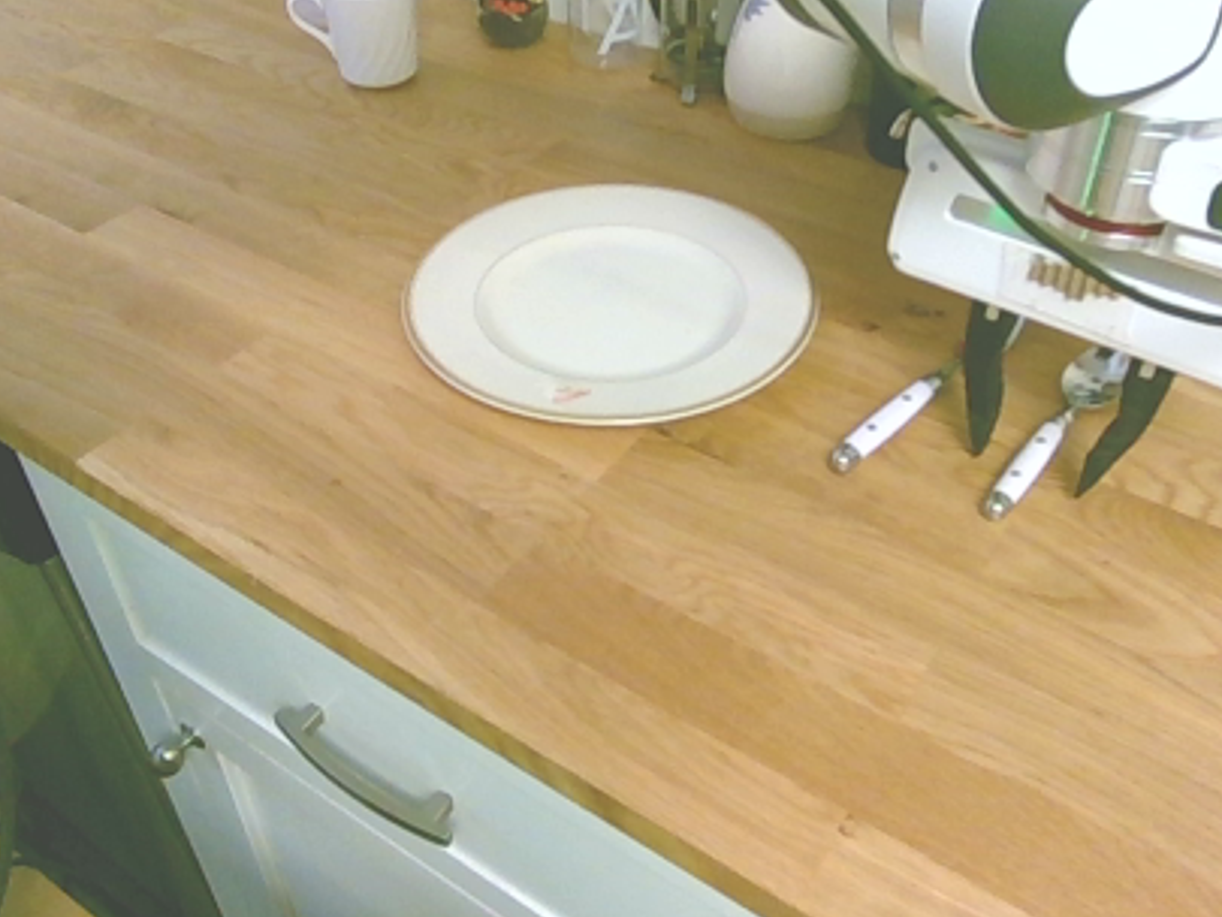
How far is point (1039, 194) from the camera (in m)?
0.543
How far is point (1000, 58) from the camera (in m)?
0.404
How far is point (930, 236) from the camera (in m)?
0.589
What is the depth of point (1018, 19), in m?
0.395
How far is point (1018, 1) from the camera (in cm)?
39.2
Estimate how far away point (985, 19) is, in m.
0.398
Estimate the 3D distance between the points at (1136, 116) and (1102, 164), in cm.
2.4
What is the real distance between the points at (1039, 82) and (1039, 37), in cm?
1.7
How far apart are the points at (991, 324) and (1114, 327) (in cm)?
6.5
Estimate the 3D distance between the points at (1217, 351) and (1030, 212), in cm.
10.1
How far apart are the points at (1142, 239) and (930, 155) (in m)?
0.104
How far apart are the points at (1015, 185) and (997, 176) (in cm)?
0.9
